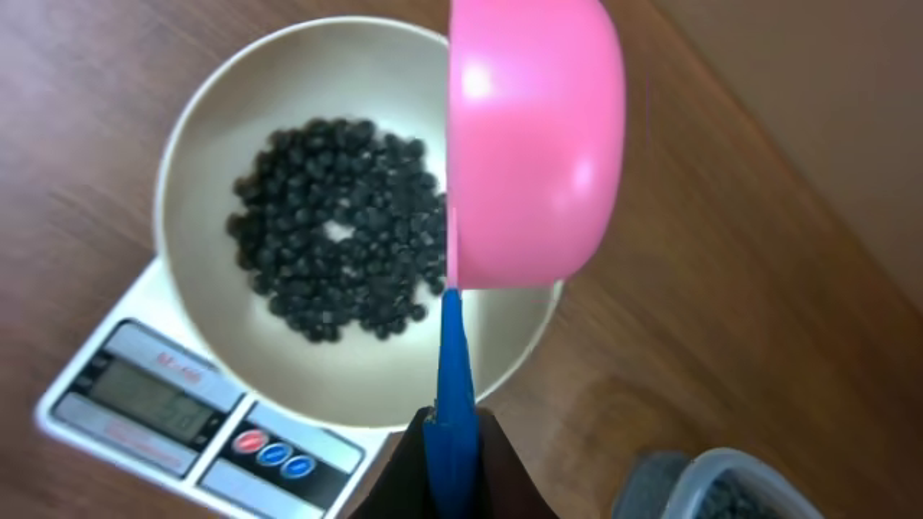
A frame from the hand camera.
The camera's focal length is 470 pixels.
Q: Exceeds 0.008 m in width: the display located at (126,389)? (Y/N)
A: Y
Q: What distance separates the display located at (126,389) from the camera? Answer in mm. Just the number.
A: 220
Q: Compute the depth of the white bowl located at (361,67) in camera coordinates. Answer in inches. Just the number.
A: 8.2
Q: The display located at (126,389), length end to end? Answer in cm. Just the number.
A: 5.1
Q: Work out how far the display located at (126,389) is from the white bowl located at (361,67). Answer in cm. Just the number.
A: 18.8
